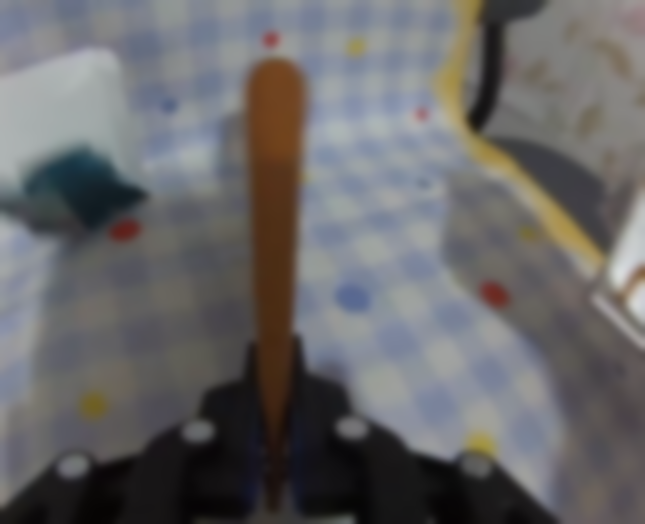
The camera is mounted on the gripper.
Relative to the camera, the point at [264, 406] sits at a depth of 0.087 m.
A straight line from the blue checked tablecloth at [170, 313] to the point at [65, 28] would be 0.137 m long.
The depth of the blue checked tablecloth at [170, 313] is 0.140 m.
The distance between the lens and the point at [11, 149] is 0.147 m.
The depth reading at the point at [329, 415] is 0.085 m.
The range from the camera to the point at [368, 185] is 0.218 m.
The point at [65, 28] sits 0.126 m from the camera.
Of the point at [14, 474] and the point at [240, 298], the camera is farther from the point at [240, 298].
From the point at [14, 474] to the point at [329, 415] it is 0.108 m.
